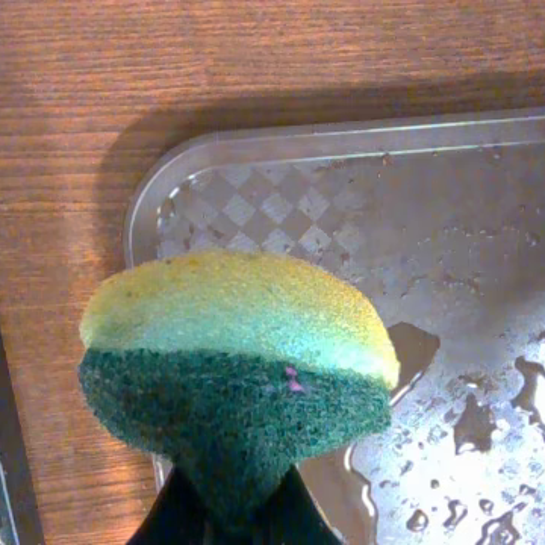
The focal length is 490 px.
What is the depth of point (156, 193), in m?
0.222
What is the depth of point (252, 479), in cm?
6.8
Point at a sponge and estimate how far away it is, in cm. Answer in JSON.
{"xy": [239, 368], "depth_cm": 7.4}
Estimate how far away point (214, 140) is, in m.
0.212
